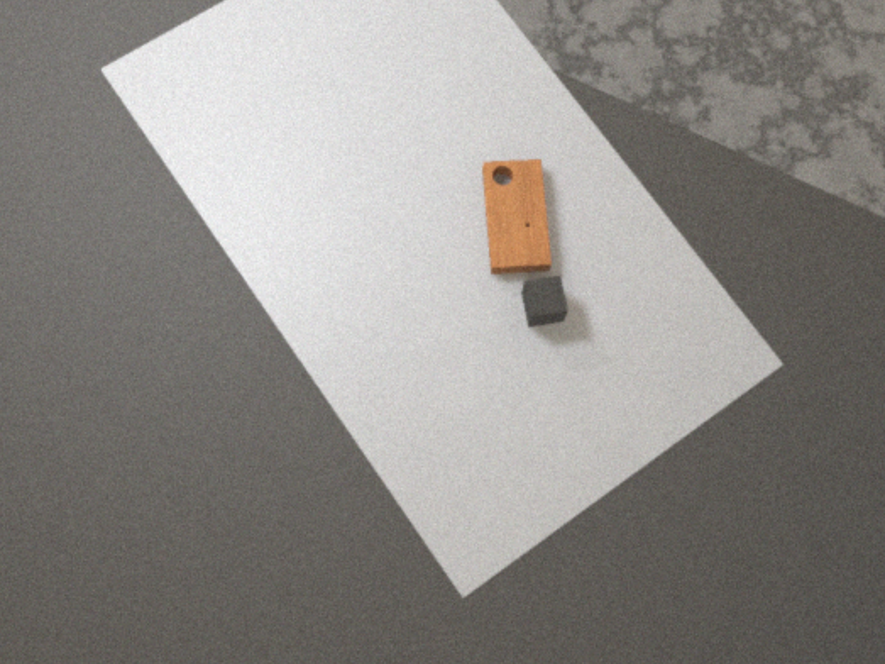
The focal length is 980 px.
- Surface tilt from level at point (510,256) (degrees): 1
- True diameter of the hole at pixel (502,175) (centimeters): 2.3
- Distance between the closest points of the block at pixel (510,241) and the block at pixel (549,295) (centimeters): 1.9
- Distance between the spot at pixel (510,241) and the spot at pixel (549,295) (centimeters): 7.8
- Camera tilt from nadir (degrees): 16
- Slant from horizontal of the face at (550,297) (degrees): 0
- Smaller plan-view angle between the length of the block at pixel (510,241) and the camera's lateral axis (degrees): 86
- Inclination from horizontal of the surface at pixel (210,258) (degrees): 0
